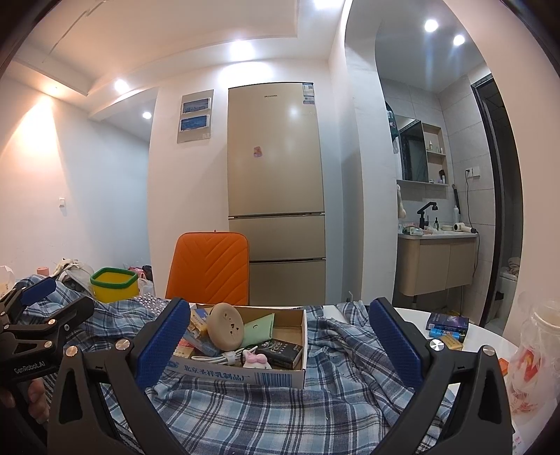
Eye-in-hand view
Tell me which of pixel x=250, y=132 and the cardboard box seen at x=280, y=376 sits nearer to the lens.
The cardboard box seen at x=280, y=376
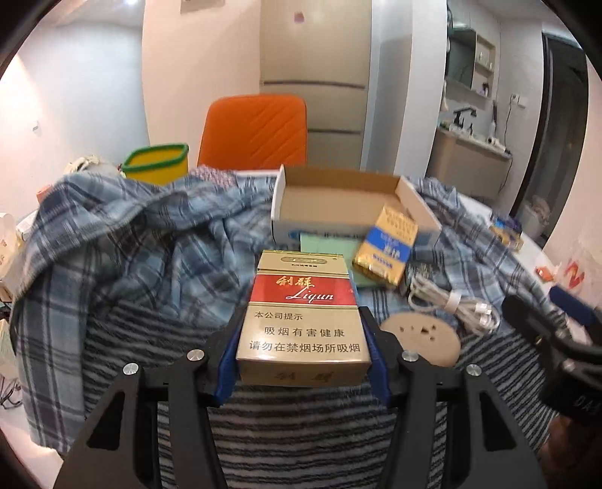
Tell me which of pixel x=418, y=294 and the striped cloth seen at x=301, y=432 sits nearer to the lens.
The striped cloth seen at x=301, y=432
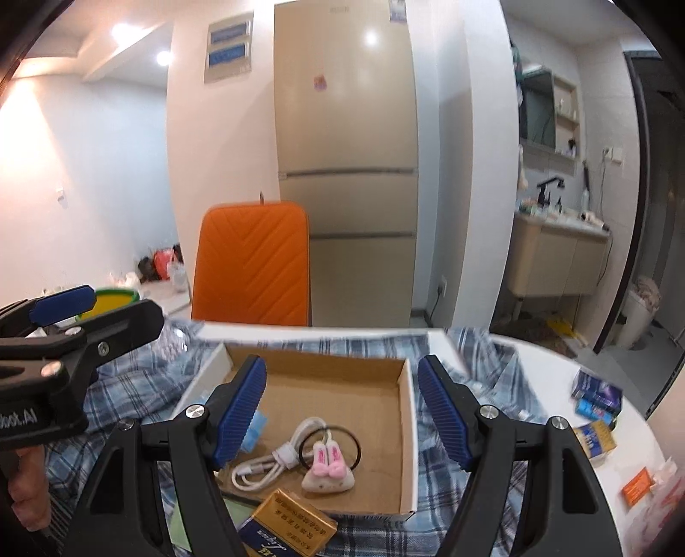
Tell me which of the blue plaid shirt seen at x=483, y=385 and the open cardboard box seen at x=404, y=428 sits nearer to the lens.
The open cardboard box
